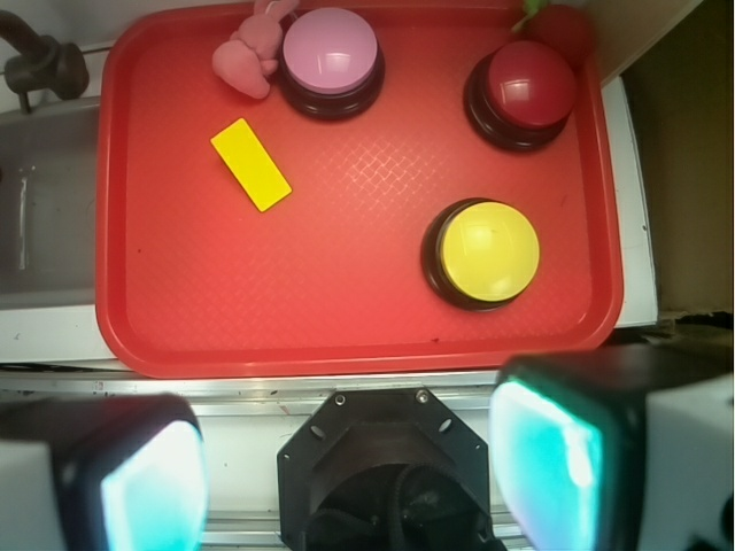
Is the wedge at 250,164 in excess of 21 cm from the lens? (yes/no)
Yes

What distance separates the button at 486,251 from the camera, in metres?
The button at 486,251 sits about 0.261 m away.

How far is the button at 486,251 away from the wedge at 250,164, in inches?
Somewhere around 7.2 in.

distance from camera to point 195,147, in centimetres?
It's 30.0 cm away.

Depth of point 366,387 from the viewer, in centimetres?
Roughly 28.4 cm from the viewpoint.

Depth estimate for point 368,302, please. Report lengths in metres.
Looks like 0.292 m.

